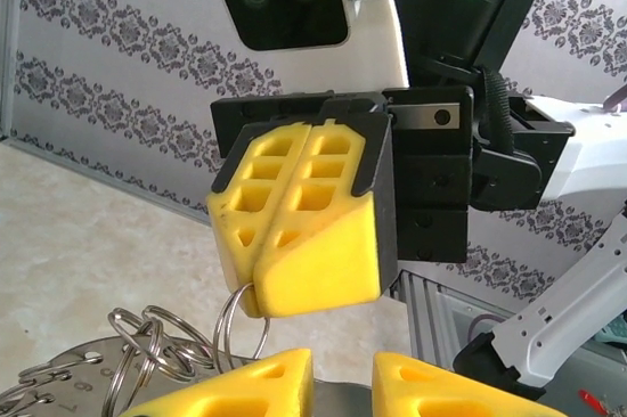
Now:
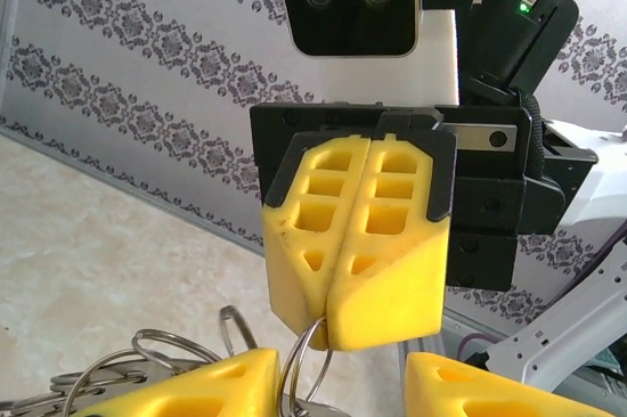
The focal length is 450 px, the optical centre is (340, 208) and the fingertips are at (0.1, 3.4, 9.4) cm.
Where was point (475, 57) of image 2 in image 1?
[436, 40]
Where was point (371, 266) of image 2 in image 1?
[294, 239]
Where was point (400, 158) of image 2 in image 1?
[336, 141]
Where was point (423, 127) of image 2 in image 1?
[361, 110]
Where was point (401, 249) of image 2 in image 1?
[323, 223]
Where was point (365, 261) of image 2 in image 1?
[290, 235]
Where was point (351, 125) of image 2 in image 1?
[299, 114]
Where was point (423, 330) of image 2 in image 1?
[358, 299]
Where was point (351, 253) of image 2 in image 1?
[279, 229]
